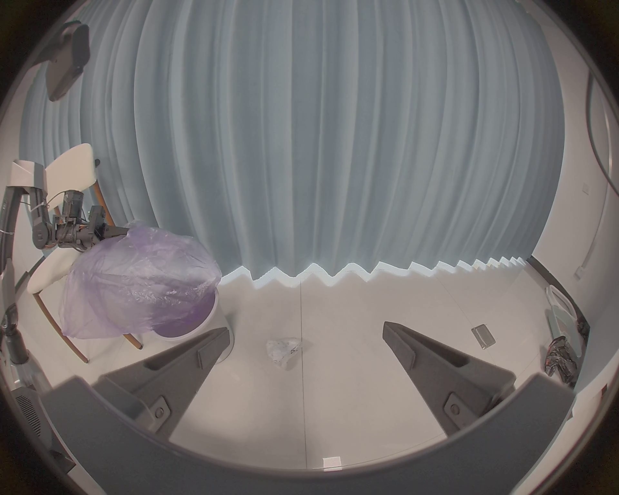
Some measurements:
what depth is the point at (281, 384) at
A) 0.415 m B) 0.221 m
A) 0.415 m

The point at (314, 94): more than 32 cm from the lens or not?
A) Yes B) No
A) Yes

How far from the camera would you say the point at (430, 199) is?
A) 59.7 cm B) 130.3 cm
A) 59.7 cm

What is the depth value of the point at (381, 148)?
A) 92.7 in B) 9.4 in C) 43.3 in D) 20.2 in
D) 20.2 in

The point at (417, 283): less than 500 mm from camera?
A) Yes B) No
B) No

